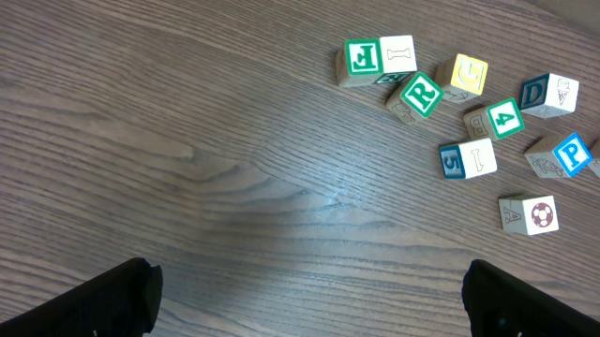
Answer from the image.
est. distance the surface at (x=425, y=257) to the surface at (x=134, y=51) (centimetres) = 31
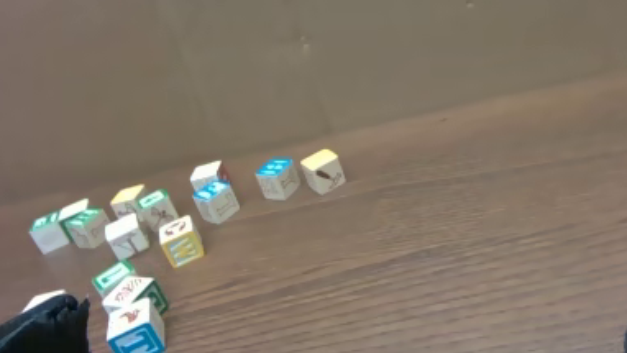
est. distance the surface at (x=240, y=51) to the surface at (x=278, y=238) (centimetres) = 25
